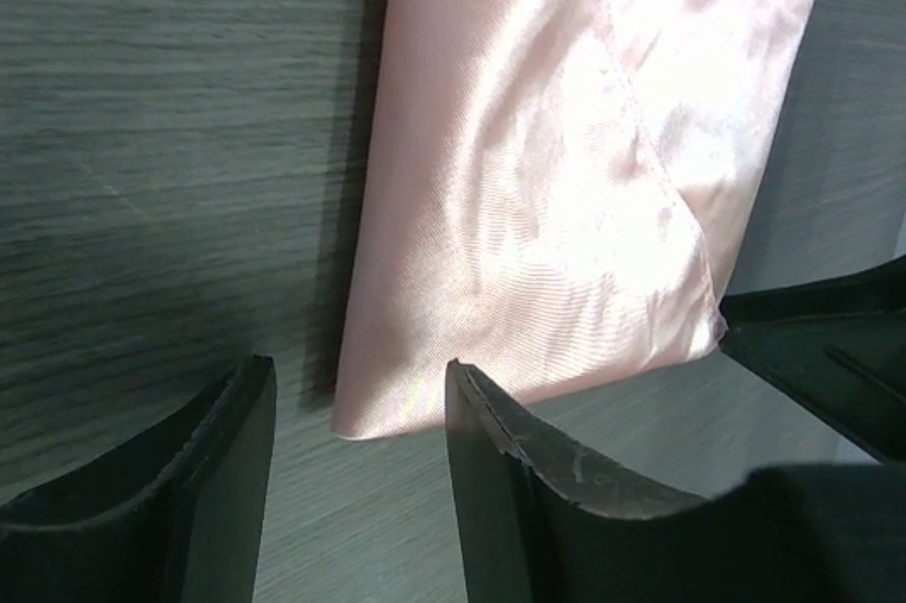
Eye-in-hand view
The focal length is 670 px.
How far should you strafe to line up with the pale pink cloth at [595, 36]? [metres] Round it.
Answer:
right: 0.07
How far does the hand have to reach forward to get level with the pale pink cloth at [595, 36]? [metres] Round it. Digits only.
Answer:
0.10
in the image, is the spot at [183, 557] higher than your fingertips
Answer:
no
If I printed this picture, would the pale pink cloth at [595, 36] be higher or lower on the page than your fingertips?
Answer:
higher
